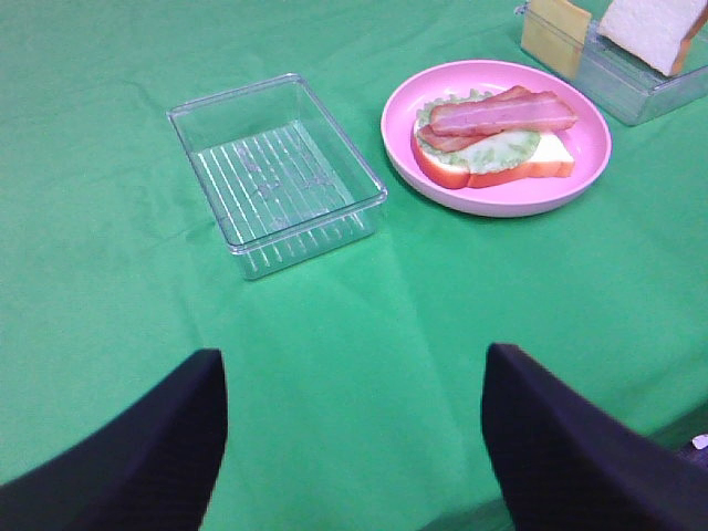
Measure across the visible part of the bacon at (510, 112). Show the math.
Actual span ≈ 13.5 cm
Edges: (430, 117), (572, 109)
Span in pixels = √((572 - 430)² + (117 - 109)²) = 142 px
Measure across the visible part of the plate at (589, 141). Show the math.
Actual span ≈ 20.7 cm
Edges: (383, 138), (611, 138)
Span in pixels = 611 - 383 = 228 px
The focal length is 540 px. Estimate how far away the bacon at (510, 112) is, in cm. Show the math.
Depth = focal length · actual span / span in pixels = 540 · 13.5 / 142 = 51.3 cm
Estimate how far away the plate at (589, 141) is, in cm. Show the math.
Depth = focal length · actual span / span in pixels = 540 · 20.7 / 228 = 49.0 cm
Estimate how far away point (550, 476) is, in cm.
8.7
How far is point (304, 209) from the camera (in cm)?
48.7
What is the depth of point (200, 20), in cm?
70.7
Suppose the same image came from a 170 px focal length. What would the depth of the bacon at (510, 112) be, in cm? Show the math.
Depth = focal length · actual span / span in pixels = 170 · 13.5 / 142 = 16.2 cm
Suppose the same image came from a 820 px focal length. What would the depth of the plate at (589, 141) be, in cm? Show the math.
Depth = focal length · actual span / span in pixels = 820 · 20.7 / 228 = 74.4 cm
